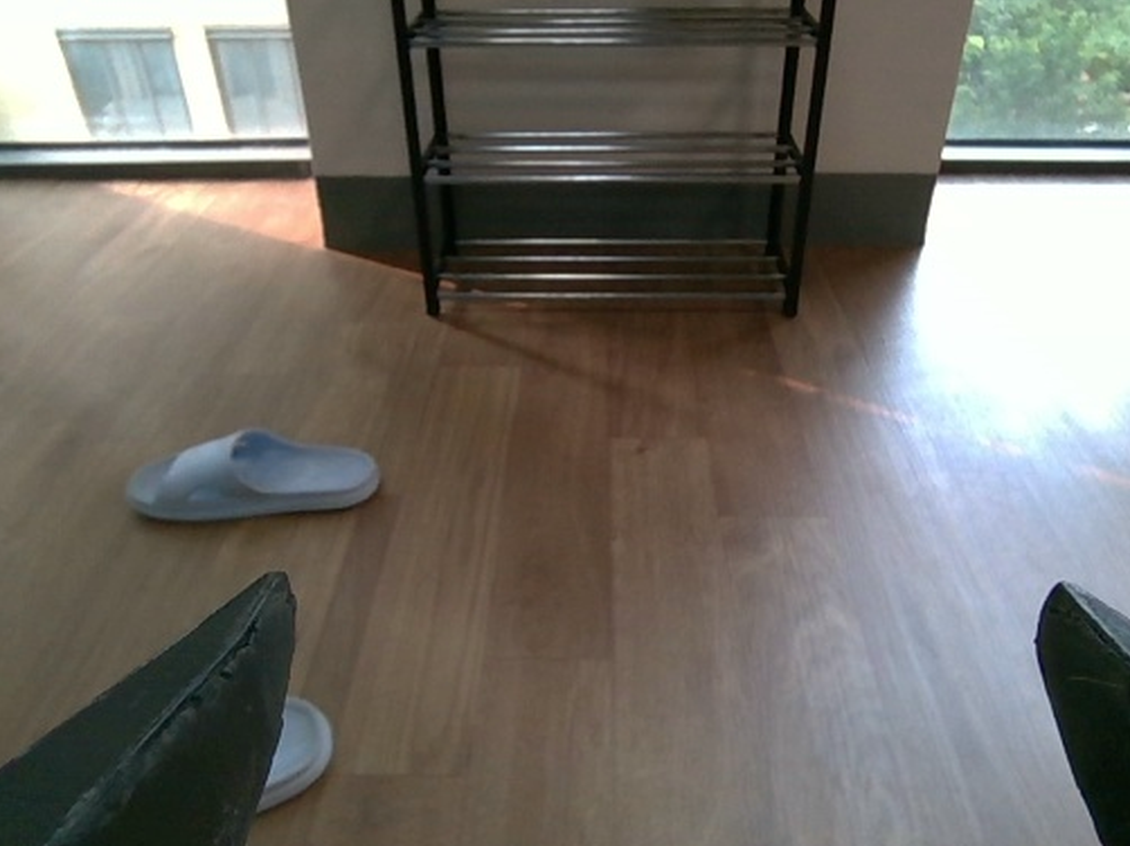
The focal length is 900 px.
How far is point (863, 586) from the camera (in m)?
0.795
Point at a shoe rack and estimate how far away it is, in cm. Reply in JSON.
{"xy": [757, 268], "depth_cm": 132.8}
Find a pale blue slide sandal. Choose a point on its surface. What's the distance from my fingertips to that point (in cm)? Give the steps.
Where the fingertips would meet: pixel (665, 605), depth ≈ 10.0 cm
Pale blue slide sandal: pixel (246, 473), depth ≈ 87.4 cm
Ahead = object depth - fingertip depth = 87.4 - 10.0 = 77.4 cm
Right of the fingertips ≈ -34.8 cm
Down from the fingertips ≈ 4.5 cm
Straight-line distance = sqrt(ahead^2 + right^2 + down^2) = sqrt(77.4^2 + (-34.8)^2 + 4.5^2) = 85.0 cm
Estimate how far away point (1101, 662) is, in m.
0.086
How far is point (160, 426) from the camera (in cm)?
100.6
